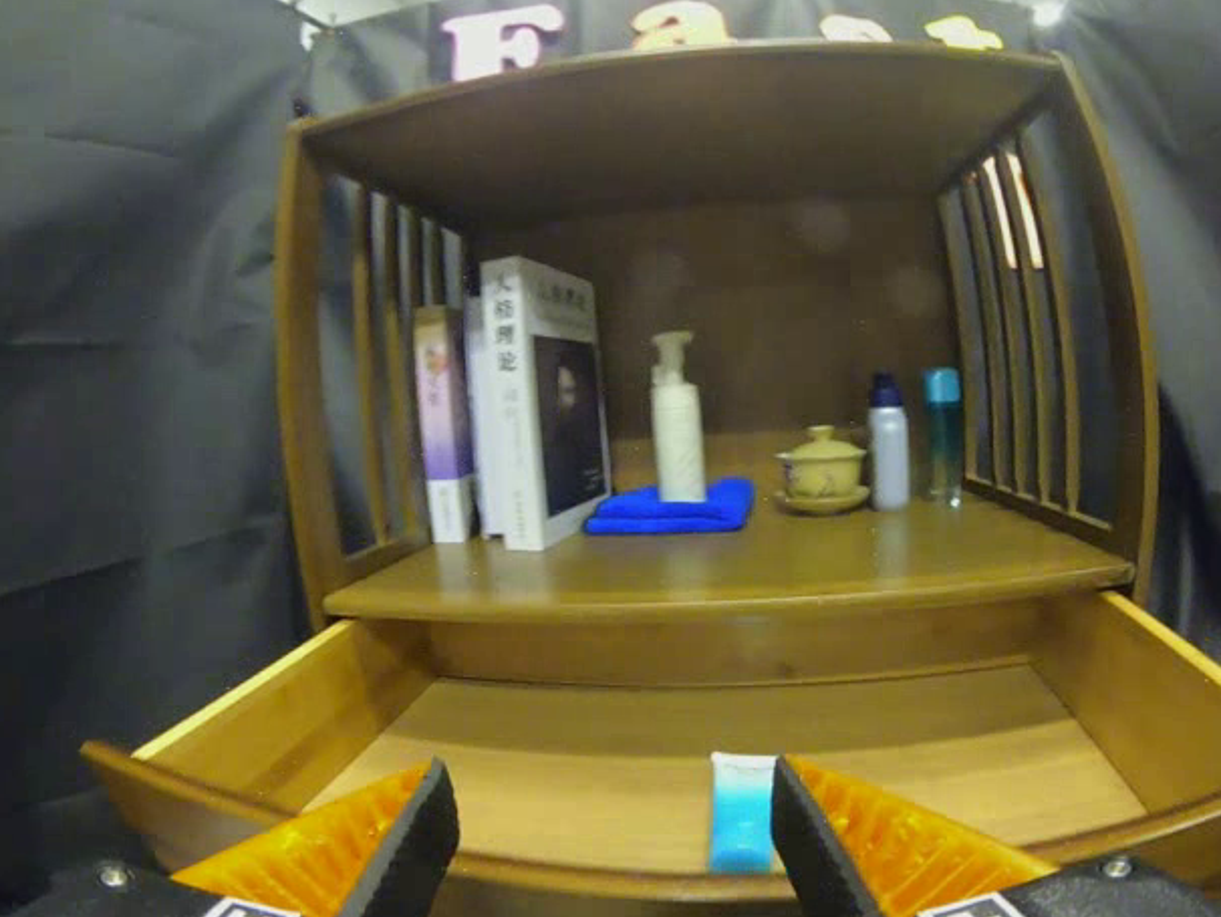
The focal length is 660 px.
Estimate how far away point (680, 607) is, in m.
0.371
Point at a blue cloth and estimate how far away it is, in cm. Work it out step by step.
Location: (633, 510)
Endpoints: (594, 510), (751, 503)
Size in pixels = sqrt((751 - 594)**2 + (510 - 503)**2) = 157 px
Actual size ~ 13.9 cm
Depth = focal length * actual size / size in pixels = 660 * 13.9 / 157 = 58.4 cm
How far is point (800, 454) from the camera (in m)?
0.580
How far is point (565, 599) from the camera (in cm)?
39.4
